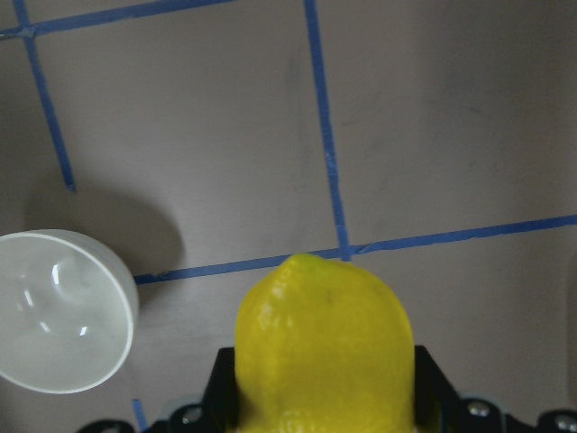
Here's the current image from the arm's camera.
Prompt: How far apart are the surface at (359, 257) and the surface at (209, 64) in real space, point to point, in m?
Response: 0.223 m

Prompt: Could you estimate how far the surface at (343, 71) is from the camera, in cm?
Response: 35.9 cm

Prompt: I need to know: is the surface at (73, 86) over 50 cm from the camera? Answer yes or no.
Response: no

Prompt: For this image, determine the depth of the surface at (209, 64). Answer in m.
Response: 0.360 m

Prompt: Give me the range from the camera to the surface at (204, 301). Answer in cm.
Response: 42.3 cm

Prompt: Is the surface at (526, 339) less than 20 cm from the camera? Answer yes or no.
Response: no

